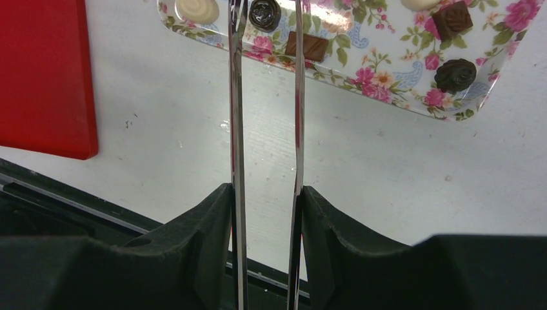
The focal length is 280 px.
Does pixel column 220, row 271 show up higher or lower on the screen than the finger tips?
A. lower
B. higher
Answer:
A
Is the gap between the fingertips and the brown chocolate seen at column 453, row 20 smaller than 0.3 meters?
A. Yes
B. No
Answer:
A
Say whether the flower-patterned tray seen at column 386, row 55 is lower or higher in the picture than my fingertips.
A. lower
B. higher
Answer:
B
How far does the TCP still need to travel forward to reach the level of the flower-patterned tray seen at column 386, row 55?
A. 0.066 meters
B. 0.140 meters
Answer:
B
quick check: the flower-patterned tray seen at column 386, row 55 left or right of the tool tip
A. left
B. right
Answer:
B
